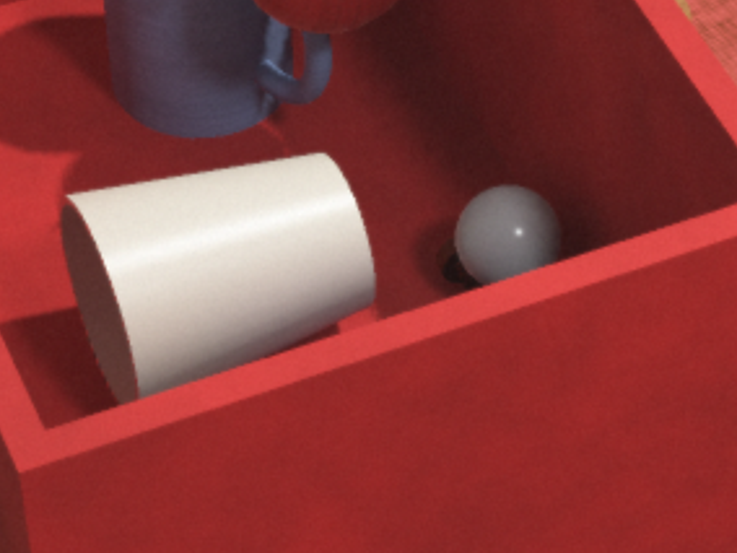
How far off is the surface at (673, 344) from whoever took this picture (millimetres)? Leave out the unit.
1044
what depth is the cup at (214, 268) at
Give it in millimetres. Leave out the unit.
1147
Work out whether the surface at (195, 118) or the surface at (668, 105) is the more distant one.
surface at (195, 118)
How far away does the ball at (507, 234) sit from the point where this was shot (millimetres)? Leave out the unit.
1188
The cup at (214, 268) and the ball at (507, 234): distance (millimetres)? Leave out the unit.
110
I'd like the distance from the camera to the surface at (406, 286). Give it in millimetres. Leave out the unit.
1233
